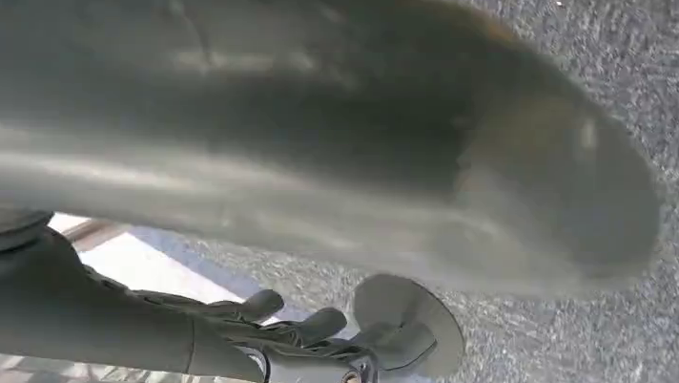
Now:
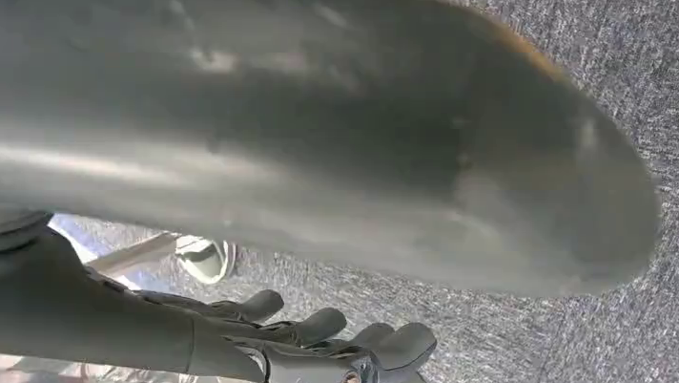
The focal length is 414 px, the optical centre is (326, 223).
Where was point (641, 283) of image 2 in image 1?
[672, 174]
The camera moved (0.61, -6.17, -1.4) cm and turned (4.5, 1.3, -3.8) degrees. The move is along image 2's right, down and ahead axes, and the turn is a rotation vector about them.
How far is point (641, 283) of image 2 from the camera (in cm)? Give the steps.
Same point in image 1: (672, 174)
Lens distortion: small
Corrected for the turn = (672, 174) rotated by (-4.5, -1.3, 3.8) degrees = (656, 229)
Shift in y = 229 - 283 = -54 px
Pixels from centre = 229 - 223 = 6 px
Depth = (focal length * move down - pixels from centre * move ahead) / shift = (414 * (-6.17) - 6 * (-1.4)) / (-54) = (-2554.38 - (-8.4)) / (-54) = -2545.98 / (-54) = 47.1 cm
